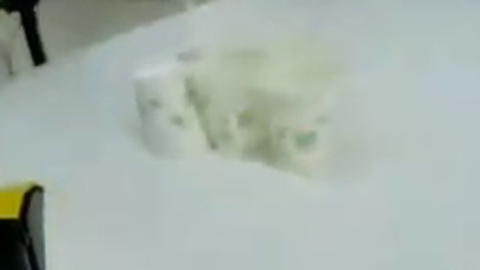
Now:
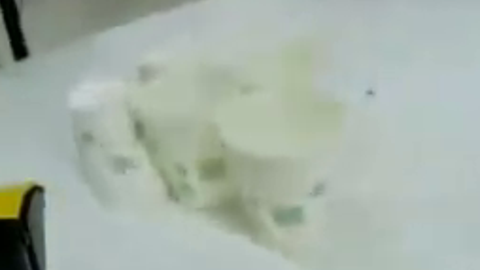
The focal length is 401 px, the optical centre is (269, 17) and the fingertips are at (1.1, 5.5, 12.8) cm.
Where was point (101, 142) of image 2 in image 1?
[163, 107]
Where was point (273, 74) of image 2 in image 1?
[268, 76]
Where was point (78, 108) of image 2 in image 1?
[143, 77]
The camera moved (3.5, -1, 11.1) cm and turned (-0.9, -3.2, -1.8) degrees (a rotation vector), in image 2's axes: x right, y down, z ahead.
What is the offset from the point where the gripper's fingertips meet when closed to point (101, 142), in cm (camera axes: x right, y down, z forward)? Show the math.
Match in image 1: (163, 107)
Lens distortion: too large to triangulate
Estimated depth: about 23.9 cm
Right of the camera: about -11.1 cm
Down from the camera: about 8.3 cm
From the fingertips = (right, down, depth) - fingertips = (-11.1, 8.3, 23.9) - (1.1, 5.5, 12.8) = (-12.2, 2.8, 11.1) cm
If I closed now, would that point be between the fingertips? no
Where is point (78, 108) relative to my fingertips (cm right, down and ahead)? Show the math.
Match in image 1: (143, 77)
Lens distortion: too large to triangulate
Estimated depth: about 23.6 cm
Right of the camera: about -12.5 cm
Down from the camera: about 6.0 cm
From the fingertips = (right, down, depth) - fingertips = (-12.5, 6.0, 23.6) - (1.1, 5.5, 12.8) = (-13.6, 0.5, 10.8) cm
If I closed now, would that point be between the fingertips? no
